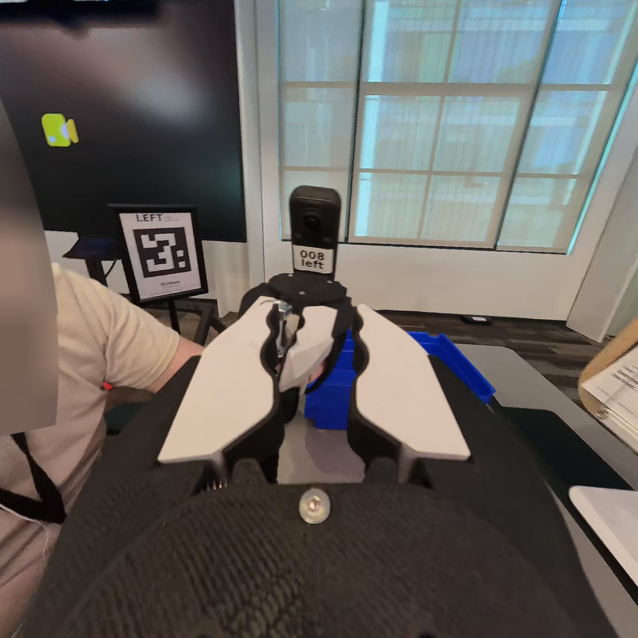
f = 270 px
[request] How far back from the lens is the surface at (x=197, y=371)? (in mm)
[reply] 86 mm.
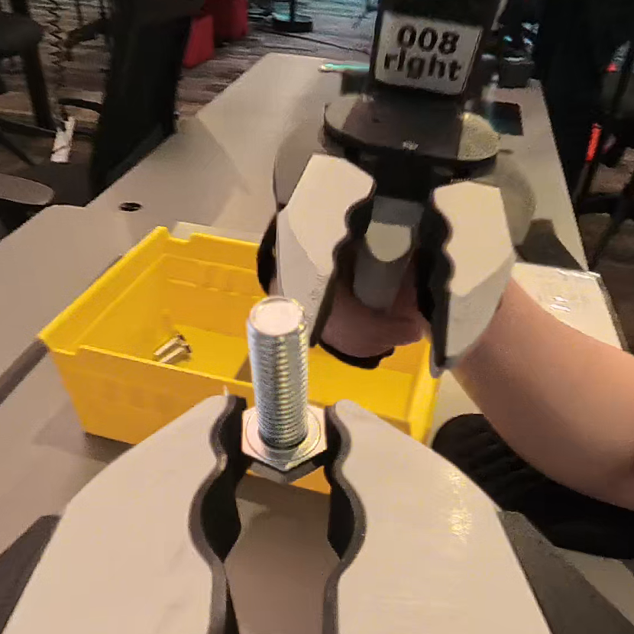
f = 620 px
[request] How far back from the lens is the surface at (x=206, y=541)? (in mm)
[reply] 83 mm.
